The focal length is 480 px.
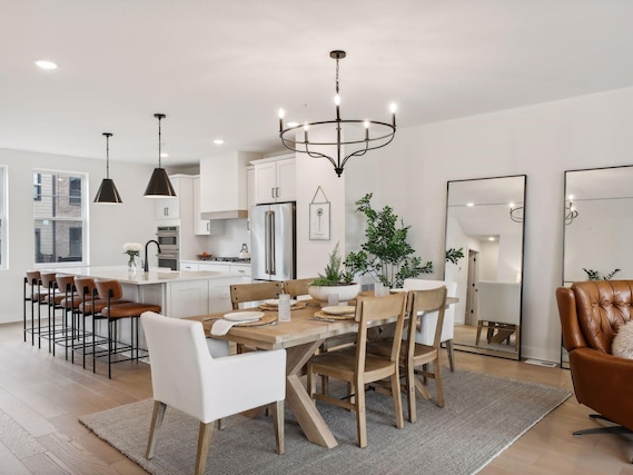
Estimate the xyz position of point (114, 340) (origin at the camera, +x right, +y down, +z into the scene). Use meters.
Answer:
(-2.13, 1.09, 5.12)

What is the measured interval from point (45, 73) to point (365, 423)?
3478 millimetres

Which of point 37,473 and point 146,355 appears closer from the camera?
point 37,473

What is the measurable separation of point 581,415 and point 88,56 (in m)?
4.19

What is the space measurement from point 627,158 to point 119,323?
5175 mm

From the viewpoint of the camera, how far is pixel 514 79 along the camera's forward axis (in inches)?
154

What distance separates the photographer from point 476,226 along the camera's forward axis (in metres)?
5.07

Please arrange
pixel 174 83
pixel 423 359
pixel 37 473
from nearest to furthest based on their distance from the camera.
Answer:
pixel 37 473, pixel 423 359, pixel 174 83

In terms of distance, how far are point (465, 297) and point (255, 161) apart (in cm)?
338

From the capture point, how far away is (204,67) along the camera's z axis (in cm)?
360

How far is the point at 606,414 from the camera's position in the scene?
2764 millimetres

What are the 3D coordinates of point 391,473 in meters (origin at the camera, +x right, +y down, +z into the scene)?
(0.38, 1.20, 2.45)

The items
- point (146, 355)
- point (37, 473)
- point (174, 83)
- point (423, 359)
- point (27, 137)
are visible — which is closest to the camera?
point (37, 473)

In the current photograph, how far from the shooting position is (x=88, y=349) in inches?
207

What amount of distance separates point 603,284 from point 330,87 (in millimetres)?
2549

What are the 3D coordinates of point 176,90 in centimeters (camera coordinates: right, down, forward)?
(-121, -126, 418)

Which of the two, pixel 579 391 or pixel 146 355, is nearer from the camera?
pixel 579 391

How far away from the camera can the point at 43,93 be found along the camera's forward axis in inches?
169

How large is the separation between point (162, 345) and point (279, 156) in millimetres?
4329

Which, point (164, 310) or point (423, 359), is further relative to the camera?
point (164, 310)

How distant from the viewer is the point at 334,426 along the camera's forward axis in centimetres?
306

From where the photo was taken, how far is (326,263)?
5.64 metres

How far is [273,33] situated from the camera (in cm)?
300
